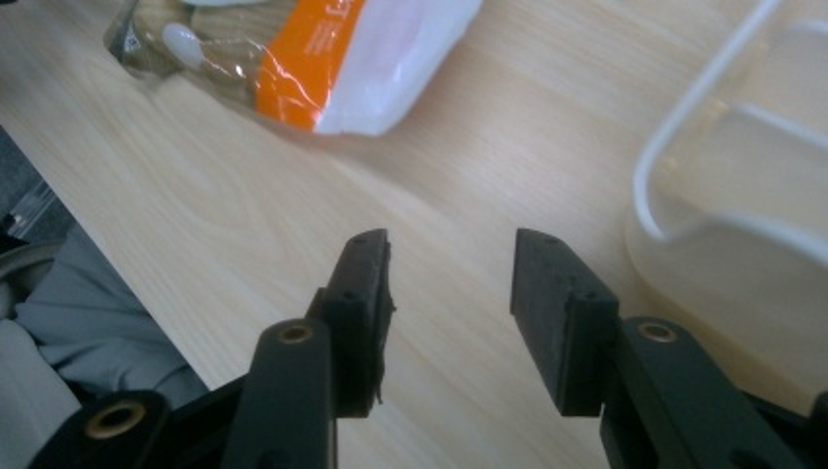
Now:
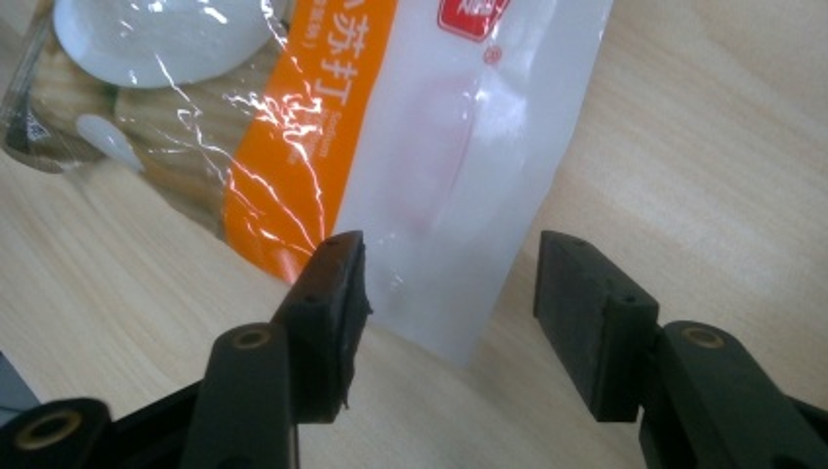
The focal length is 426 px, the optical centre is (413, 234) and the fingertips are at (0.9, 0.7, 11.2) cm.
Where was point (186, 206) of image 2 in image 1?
[228, 87]
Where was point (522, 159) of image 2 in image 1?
[453, 19]
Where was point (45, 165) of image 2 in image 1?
[131, 71]
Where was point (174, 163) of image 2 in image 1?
[227, 51]
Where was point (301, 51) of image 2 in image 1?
out of view
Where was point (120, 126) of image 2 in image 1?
[193, 29]
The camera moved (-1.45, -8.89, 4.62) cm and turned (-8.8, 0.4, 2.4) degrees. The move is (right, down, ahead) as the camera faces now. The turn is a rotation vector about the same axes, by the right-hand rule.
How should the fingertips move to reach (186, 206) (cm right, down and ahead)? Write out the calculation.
In image 1: (228, 87)
Lens distortion: small
With the camera's turn undone = (228, 87) rotated by (8.8, -0.4, -2.4) degrees = (204, 17)
Disparity in y = 17 - 206 = -189 px
Pixels from centre = 17 - 234 = -217 px
Depth = (focal length * move down - pixels from centre * move ahead) / disparity = (426 * (-8.89) - (-217) * 4.62) / (-189) = (-3787.14 - (-1002.54)) / (-189) = -2784.6 / (-189) = 14.7 cm
Right of the camera = (x - centre x) * depth / focal length = (186 - 413) * 14.7 / 426 = -7.8 cm
Down from the camera = (y - centre y) * depth / focal length = (206 - 234) * 14.7 / 426 = -1.0 cm
From the fingertips = (right, down, depth) - fingertips = (-7.8, -1.0, 14.7) - (0.9, 0.7, 11.2) = (-8.7, -1.7, 3.5) cm
Between the fingers? no
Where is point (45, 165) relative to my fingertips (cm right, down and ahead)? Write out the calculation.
In image 1: (131, 71)
Lens distortion: small
With the camera's turn undone = (131, 71) rotated by (8.8, -0.4, -2.4) degrees = (97, 3)
Disparity in y = 3 - 165 = -162 px
Pixels from centre = 3 - 234 = -231 px
Depth = (focal length * move down - pixels from centre * move ahead) / disparity = (426 * (-8.89) - (-231) * 4.62) / (-162) = (-3787.14 - (-1067.22)) / (-162) = -2719.92 / (-162) = 16.8 cm
Right of the camera = (x - centre x) * depth / focal length = (45 - 413) * 16.8 / 426 = -14.5 cm
Down from the camera = (y - centre y) * depth / focal length = (165 - 234) * 16.8 / 426 = -2.7 cm
From the fingertips = (right, down, depth) - fingertips = (-14.5, -2.7, 16.8) - (0.9, 0.7, 11.2) = (-15.4, -3.4, 5.6) cm
Between the fingers? no
